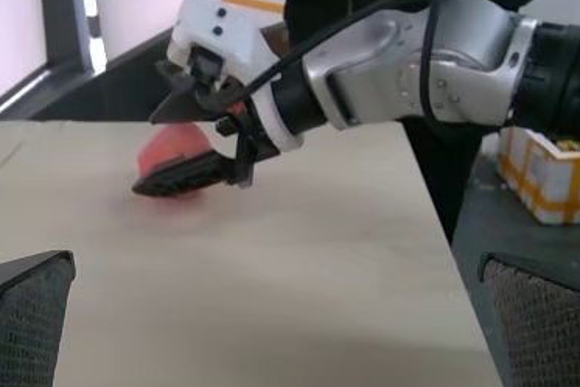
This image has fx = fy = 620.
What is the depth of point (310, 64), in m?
0.378
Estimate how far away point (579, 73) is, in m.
0.314
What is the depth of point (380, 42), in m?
0.349
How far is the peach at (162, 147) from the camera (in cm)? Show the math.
Physical span ≈ 5.7 cm
Opposite edges: (137, 158), (204, 132)
Apparent span = √((204 - 137)² + (158 - 132)²) = 72 px
Depth = focal length · physical span / apparent span = 620 · 5.7 / 72 = 49.1 cm
